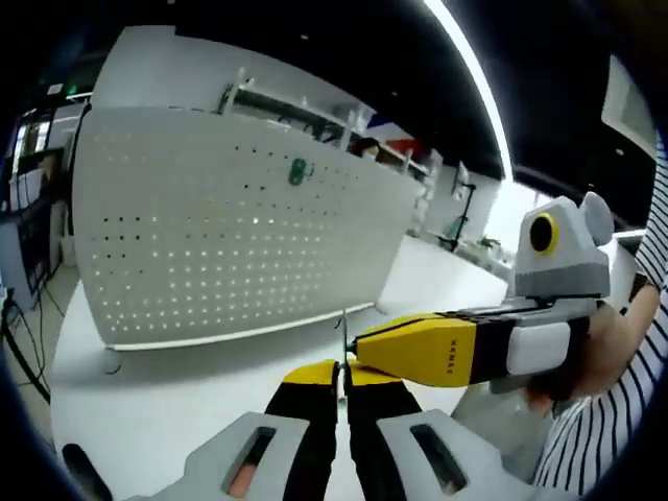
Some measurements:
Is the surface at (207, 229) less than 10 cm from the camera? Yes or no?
No.
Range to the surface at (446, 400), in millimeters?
339
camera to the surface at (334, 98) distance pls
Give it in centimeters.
274.9
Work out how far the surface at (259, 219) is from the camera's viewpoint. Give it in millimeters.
320
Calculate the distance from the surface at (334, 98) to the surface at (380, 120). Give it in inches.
44.0
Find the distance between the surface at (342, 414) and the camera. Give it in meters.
0.284
